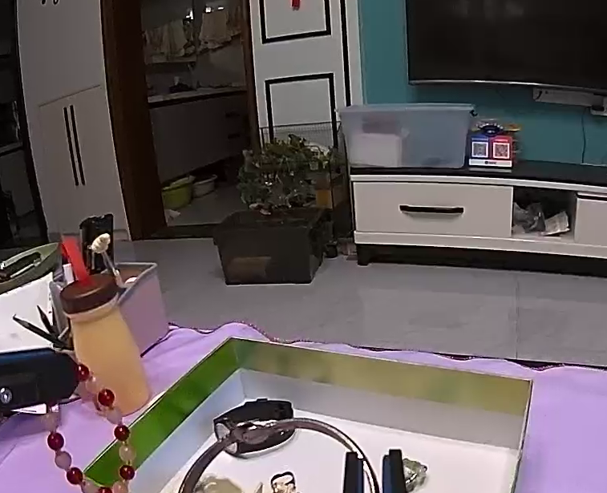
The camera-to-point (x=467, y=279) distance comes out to 177 cm.
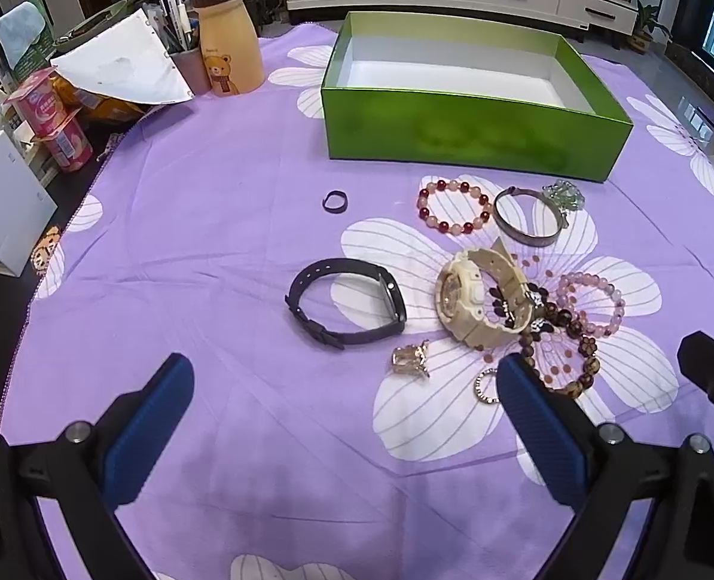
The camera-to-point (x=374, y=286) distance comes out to 25 cm.
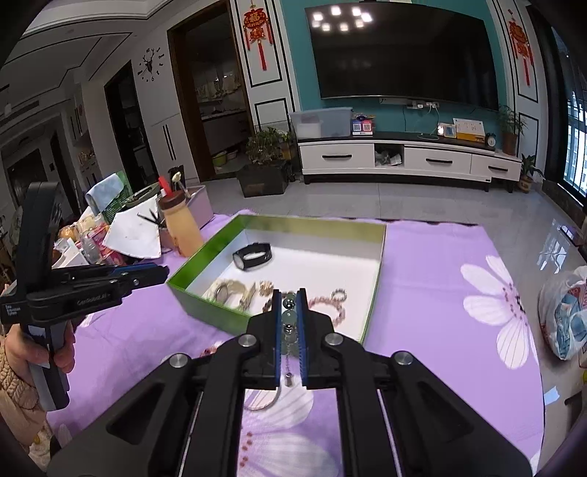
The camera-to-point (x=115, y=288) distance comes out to 13 cm.
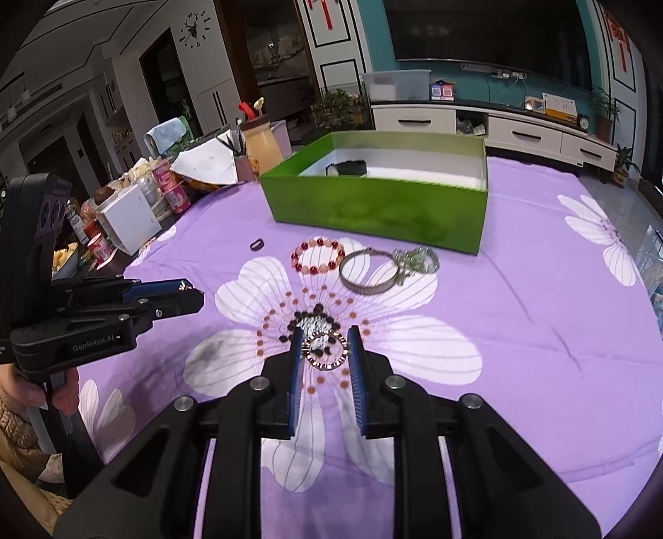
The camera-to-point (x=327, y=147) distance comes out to 43 cm.
